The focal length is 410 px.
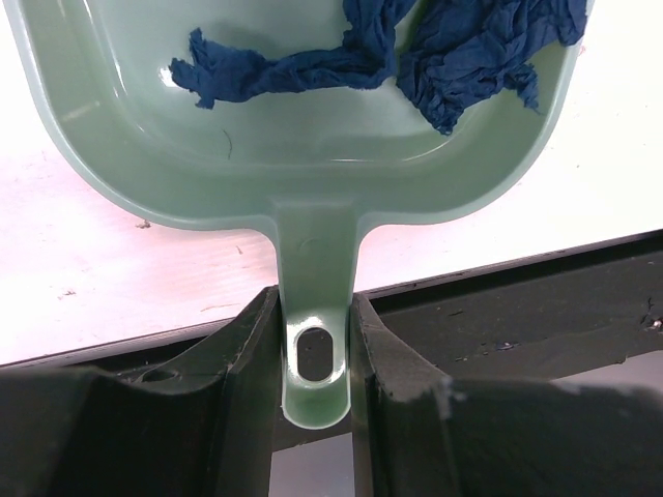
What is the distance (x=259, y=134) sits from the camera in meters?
0.142

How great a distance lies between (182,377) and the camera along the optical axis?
7.2 cm

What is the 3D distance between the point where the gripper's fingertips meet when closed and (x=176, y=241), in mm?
63

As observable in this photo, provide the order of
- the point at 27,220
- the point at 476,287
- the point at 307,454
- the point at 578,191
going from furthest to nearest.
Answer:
the point at 307,454 → the point at 476,287 → the point at 578,191 → the point at 27,220

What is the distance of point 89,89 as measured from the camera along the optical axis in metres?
0.116

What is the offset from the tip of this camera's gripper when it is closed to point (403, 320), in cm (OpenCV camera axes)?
(4.8, 2.2, 8.5)

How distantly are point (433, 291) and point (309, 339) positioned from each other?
10.7 centimetres

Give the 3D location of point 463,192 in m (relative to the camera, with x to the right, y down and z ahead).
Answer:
(0.042, -0.019, 0.128)

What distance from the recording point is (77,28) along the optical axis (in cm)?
11.1

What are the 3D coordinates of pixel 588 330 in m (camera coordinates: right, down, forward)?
(0.188, 0.056, 0.291)

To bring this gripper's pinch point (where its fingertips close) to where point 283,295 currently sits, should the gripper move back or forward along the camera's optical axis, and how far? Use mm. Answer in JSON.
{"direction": "back", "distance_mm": 21}

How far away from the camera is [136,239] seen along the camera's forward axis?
0.525 ft

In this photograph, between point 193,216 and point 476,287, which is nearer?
point 193,216

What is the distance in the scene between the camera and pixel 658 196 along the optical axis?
0.211 m

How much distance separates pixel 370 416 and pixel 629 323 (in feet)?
1.050

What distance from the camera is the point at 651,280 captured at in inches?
10.43

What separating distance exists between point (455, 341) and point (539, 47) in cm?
18.8

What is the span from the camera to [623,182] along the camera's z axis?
0.198 m

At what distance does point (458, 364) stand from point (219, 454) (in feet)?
0.786

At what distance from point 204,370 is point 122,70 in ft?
0.318

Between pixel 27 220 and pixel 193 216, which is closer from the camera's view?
pixel 193 216

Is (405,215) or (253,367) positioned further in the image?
(405,215)

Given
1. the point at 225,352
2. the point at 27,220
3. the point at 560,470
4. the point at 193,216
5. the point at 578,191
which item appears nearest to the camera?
the point at 560,470

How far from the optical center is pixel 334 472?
35.9cm

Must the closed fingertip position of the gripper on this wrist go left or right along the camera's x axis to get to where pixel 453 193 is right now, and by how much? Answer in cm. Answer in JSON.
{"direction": "right", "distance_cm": 4.4}

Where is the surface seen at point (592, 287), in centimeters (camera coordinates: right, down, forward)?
(16.6, 2.2, 25.5)

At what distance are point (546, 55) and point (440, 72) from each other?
30 mm
